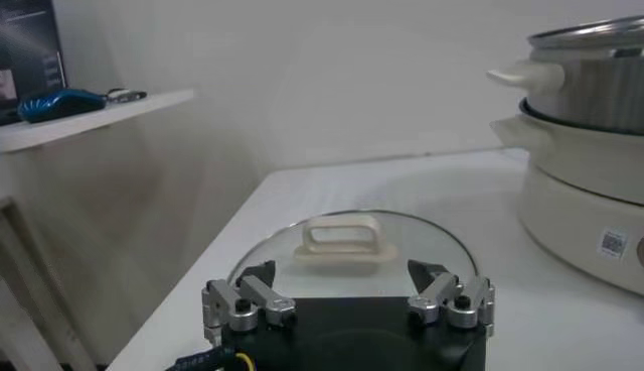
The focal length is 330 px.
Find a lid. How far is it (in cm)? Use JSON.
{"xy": [340, 254], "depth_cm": 36.7}
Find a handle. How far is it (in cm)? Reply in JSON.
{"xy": [535, 77], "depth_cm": 29.3}
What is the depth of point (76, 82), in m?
0.763
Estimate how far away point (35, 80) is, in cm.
65.3
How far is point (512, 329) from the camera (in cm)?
28.1
